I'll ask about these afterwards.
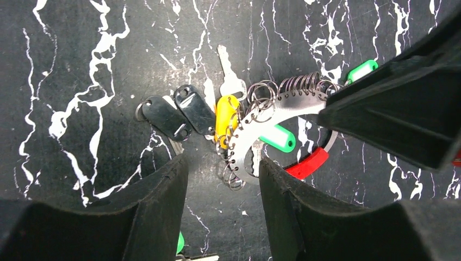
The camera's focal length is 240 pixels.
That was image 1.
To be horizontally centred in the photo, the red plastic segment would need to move left.
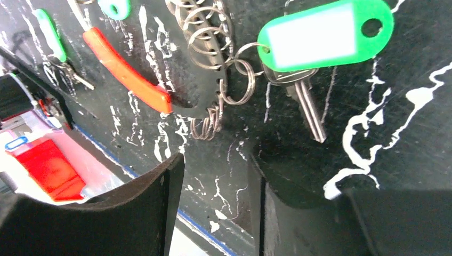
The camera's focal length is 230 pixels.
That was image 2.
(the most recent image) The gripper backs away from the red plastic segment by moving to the right.
